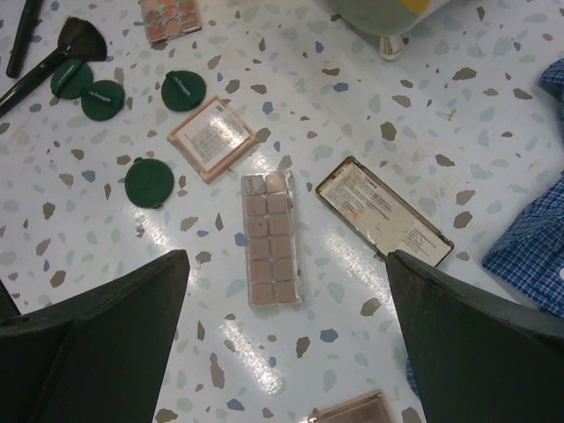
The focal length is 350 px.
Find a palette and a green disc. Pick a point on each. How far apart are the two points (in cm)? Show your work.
Palette: pixel (269, 200), depth: about 33.7 cm
Green disc: pixel (150, 180), depth: about 36.4 cm
Gap across the image: about 12.9 cm
Depth gap = 36.4 - 33.7 = 2.7 cm
Straight-line distance = sqrt(gap across the image^2 + depth gap^2) = sqrt(12.9^2 + 2.7^2) = 13.2 cm
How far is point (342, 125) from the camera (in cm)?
36.1
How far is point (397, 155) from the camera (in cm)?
34.7
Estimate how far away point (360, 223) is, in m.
0.32
